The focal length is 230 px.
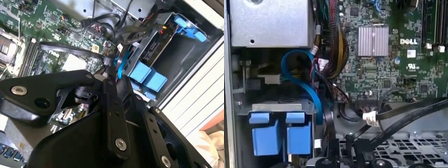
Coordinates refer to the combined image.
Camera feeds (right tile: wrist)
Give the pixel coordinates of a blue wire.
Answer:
(285, 65)

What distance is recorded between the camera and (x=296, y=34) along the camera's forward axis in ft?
0.602

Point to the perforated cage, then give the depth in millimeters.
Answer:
(416, 147), 337 millimeters

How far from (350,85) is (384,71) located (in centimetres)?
5.5

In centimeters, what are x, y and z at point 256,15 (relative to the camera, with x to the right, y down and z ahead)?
(-6.4, -5.5, 17.9)

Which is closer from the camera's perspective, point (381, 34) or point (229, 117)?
point (229, 117)

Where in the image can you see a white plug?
(371, 119)

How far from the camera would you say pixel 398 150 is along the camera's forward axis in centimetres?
32.7

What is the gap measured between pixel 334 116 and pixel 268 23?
210 millimetres

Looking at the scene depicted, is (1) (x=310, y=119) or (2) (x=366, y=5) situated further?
(2) (x=366, y=5)

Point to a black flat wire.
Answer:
(413,114)

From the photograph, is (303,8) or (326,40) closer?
(303,8)

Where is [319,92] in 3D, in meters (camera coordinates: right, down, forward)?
(-0.018, 0.010, 0.259)

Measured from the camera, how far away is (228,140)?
188 millimetres

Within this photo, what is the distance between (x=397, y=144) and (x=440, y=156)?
6.1 centimetres

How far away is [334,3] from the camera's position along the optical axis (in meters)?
0.251

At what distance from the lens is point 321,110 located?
0.249 meters

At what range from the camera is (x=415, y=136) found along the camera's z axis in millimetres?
374

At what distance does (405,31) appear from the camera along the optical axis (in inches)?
13.14

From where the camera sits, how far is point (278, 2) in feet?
0.585

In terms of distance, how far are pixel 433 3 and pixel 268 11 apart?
0.762 ft
